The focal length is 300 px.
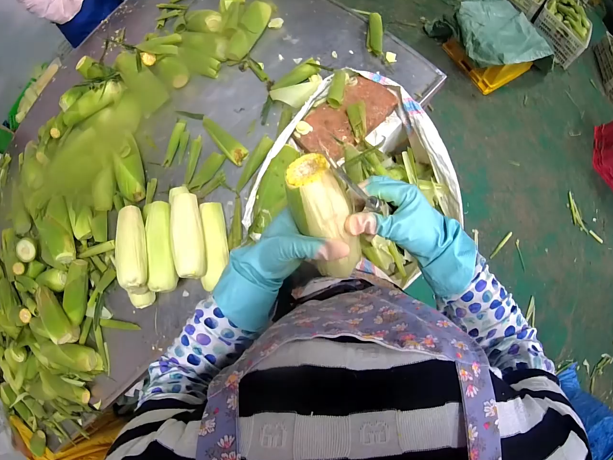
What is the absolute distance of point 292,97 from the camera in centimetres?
61.3

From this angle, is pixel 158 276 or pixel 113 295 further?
pixel 113 295

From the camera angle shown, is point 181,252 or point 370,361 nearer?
point 370,361

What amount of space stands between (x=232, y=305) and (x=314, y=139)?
15.19 inches

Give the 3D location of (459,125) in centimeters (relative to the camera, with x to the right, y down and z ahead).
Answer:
(95.0, -62.6, 155.0)

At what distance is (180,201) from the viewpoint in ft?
1.77

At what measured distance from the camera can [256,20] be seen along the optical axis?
0.65 meters

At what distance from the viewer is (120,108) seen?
26.09 inches

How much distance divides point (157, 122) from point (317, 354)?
74.7cm

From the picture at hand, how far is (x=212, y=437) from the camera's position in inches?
6.23

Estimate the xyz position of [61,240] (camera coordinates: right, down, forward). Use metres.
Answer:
(-0.637, 0.034, 0.574)

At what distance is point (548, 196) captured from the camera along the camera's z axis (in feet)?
4.87

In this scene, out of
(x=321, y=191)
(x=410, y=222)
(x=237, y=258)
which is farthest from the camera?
(x=237, y=258)

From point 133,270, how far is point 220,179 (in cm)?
28.8

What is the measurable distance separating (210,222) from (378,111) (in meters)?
0.43

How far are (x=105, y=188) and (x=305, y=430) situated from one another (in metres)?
0.76

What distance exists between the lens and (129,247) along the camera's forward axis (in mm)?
484

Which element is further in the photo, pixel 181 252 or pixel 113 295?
pixel 113 295

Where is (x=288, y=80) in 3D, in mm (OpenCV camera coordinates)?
(-39, -360, 645)

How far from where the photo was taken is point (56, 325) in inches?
21.37

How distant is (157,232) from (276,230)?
1.030ft

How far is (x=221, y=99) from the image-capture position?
26.96 inches

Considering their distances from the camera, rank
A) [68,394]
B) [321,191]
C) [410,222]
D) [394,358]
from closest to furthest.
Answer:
[394,358] < [321,191] < [410,222] < [68,394]
